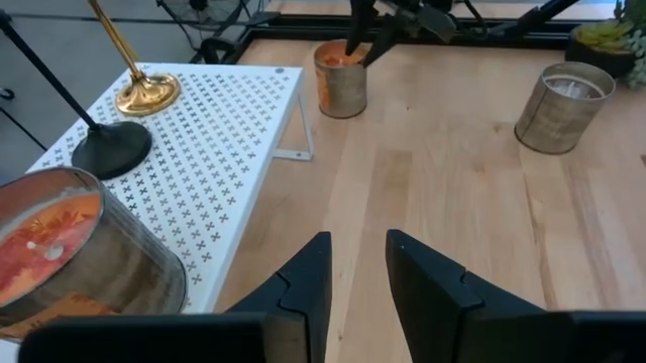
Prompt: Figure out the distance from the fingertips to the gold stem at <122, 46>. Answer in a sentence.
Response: The separation between the fingertips and the gold stem at <122, 46> measures 32.7 centimeters.

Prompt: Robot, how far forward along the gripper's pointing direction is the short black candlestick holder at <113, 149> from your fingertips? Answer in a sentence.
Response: The axial distance from the jaws to the short black candlestick holder at <113, 149> is 17.7 centimeters.

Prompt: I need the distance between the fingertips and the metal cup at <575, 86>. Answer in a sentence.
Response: The straight-line distance between the gripper tips and the metal cup at <575, 86> is 43.8 centimeters.

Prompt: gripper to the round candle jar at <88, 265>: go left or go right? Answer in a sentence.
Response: Relative to the end effector, the round candle jar at <88, 265> falls on the left.

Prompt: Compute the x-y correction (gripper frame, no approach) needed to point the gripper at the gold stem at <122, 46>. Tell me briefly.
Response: Go 20.7 centimeters left and 7.4 centimeters up.

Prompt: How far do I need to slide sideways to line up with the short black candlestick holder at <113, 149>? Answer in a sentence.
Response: The arm's lateral step to align the jaws with the short black candlestick holder at <113, 149> is 19.5 centimeters left.

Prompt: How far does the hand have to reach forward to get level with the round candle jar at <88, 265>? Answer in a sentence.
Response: The approach depth from the fingertips to the round candle jar at <88, 265> is about 1.9 centimeters.

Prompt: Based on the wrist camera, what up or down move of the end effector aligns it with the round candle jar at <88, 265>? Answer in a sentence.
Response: In the gripper frame, the vertical correction needed to align with the round candle jar at <88, 265> is 2.3 centimeters down.

